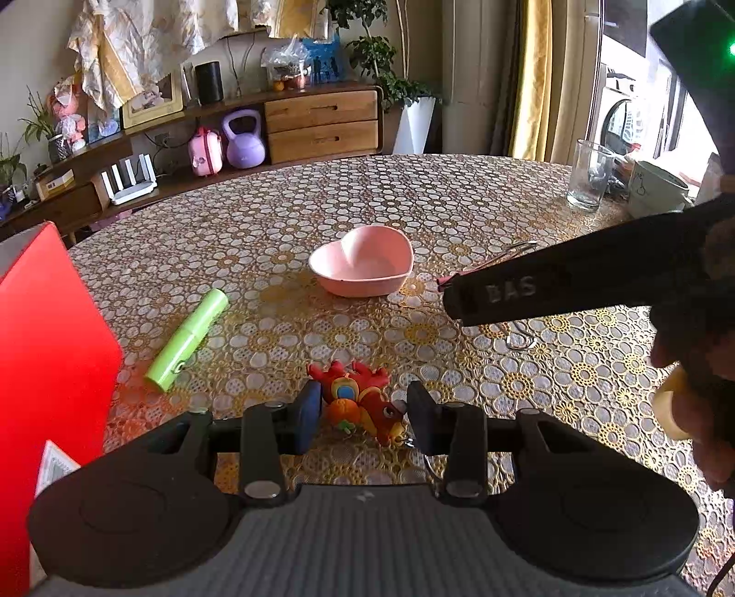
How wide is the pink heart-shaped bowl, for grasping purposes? about 7.1 centimetres
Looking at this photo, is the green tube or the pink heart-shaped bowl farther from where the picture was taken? the pink heart-shaped bowl
